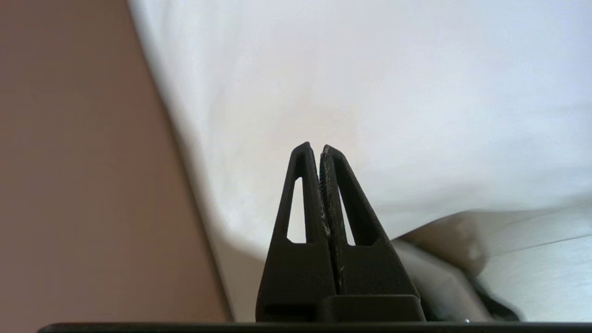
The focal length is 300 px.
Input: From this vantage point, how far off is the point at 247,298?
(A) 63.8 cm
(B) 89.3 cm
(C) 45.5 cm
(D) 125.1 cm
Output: (D)
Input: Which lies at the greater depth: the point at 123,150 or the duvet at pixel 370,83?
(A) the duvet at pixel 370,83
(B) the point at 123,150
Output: (B)
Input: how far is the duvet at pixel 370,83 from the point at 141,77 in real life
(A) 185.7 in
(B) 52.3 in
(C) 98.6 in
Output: (B)
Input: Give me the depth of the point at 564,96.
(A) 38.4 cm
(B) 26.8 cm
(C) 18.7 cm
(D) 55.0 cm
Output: (B)
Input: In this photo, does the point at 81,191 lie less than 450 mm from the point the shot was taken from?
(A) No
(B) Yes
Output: (A)
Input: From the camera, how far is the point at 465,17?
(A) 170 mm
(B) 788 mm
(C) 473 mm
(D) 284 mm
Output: (D)
